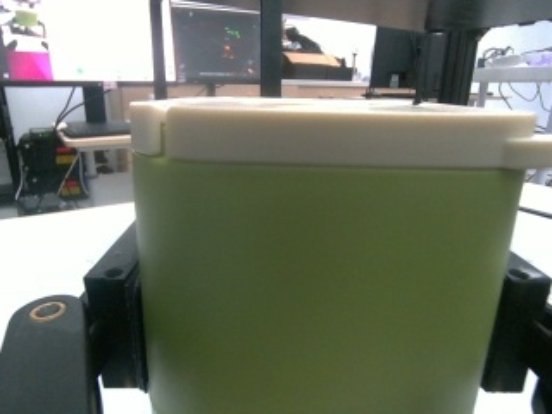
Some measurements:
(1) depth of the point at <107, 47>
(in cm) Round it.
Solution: Around 131 cm.
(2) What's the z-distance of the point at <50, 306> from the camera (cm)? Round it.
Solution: Around 6 cm.
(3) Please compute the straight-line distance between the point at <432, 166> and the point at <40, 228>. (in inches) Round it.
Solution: Close to 15 in.
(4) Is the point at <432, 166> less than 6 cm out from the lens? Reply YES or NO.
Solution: YES.
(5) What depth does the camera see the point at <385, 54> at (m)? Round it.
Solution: 1.90 m from the camera.
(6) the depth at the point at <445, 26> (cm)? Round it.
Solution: 48 cm, roughly.
